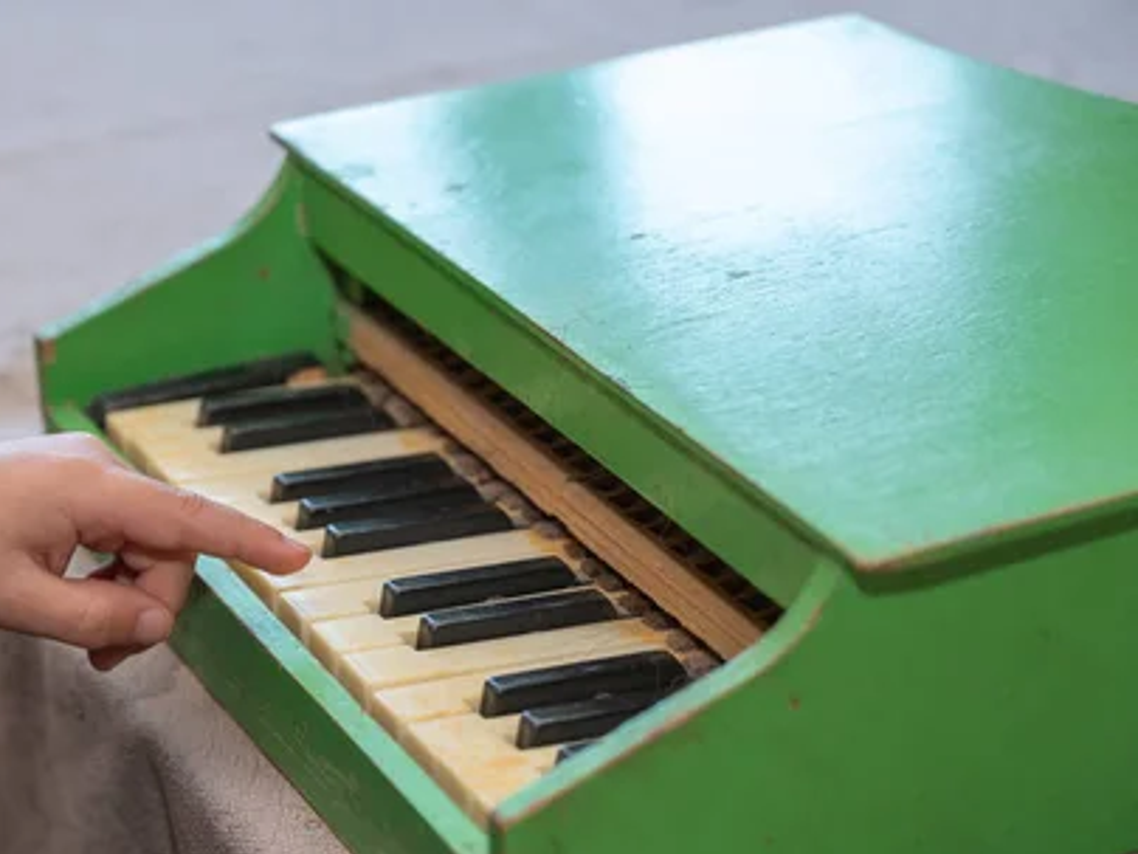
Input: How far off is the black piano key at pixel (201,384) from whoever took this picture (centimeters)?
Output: 96.4 cm
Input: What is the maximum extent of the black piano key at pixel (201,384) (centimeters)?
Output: 6.8 cm
